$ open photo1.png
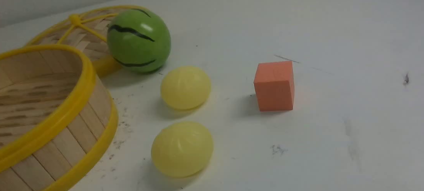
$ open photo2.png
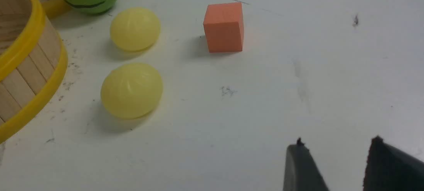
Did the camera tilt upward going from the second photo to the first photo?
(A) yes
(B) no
(A)

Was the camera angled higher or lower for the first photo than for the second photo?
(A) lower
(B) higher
(B)

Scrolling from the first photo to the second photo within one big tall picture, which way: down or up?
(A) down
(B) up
(A)

